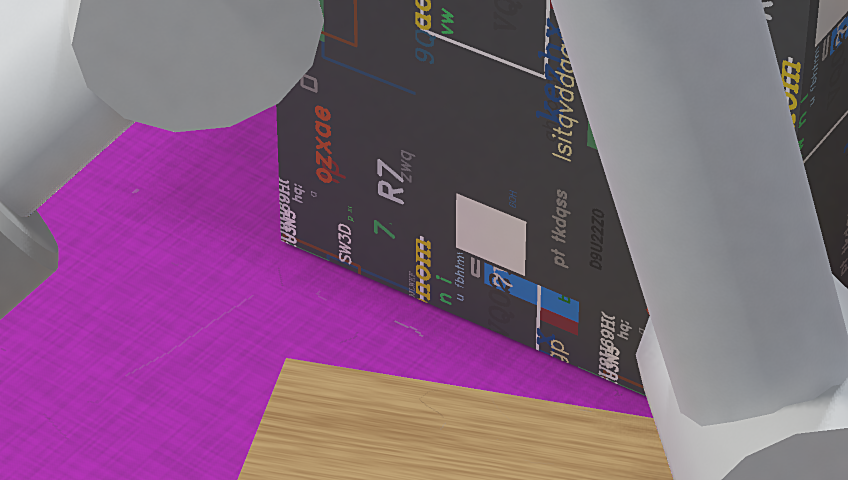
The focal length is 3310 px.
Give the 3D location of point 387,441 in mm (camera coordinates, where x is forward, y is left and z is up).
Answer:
(1057, 12, -64)

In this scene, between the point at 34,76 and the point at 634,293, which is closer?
the point at 34,76

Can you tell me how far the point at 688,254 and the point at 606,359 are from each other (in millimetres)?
320

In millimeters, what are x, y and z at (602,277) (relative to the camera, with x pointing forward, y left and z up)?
(1051, -57, -12)

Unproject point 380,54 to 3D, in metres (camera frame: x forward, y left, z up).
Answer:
(1.050, 0.014, 0.059)

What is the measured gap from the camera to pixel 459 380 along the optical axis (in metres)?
1.080

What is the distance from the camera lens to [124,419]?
41.98 inches

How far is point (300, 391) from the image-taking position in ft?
3.525

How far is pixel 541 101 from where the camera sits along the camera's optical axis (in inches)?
40.22

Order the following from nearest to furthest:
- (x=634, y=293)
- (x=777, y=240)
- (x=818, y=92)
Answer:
(x=777, y=240)
(x=818, y=92)
(x=634, y=293)

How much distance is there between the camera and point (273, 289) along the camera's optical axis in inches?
43.87

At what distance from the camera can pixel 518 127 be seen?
1034 mm

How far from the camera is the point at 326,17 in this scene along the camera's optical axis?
105.4cm

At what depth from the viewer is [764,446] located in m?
0.783

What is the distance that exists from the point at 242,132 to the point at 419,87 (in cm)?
14.5

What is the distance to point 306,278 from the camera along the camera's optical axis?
3.670ft

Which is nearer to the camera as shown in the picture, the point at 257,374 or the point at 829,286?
the point at 829,286

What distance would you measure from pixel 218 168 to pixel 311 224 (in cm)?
6.1

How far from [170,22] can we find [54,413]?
1.078ft

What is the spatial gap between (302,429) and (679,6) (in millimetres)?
384

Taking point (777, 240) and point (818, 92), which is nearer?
point (777, 240)

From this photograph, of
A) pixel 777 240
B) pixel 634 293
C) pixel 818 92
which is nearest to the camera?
pixel 777 240

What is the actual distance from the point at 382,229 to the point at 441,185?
0.037 m
